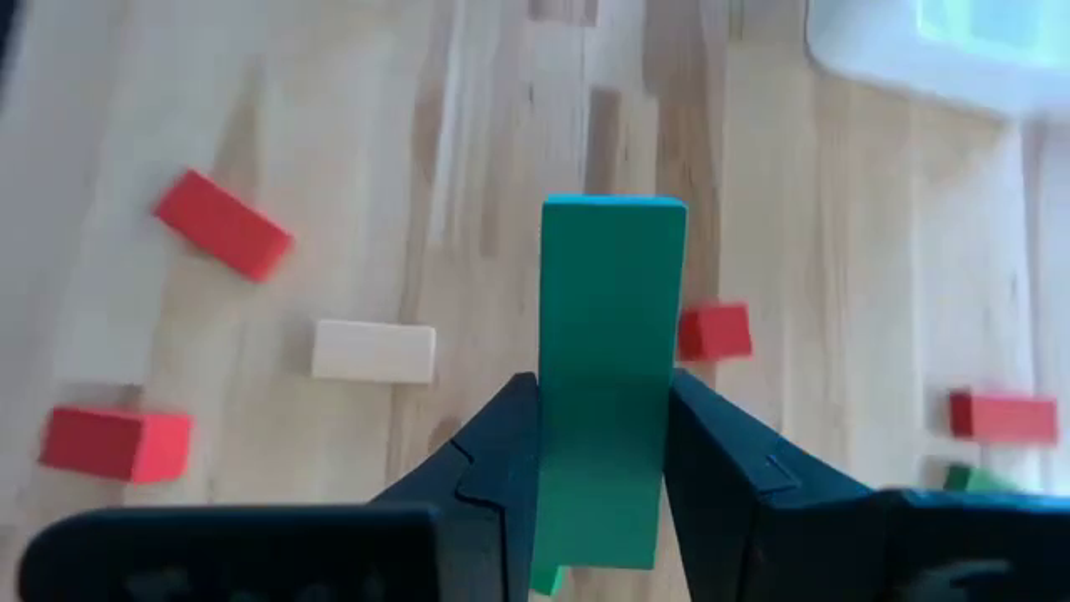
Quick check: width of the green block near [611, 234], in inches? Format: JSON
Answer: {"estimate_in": 0.9}
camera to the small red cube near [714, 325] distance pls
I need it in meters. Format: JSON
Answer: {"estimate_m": 0.295}
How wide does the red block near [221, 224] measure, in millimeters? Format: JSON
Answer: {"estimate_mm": 30}
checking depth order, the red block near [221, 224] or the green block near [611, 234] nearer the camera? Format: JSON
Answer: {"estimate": "green block"}
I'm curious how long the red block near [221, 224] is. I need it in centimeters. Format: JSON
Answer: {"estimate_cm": 6.3}
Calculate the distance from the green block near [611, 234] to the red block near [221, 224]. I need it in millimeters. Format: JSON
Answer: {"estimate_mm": 260}
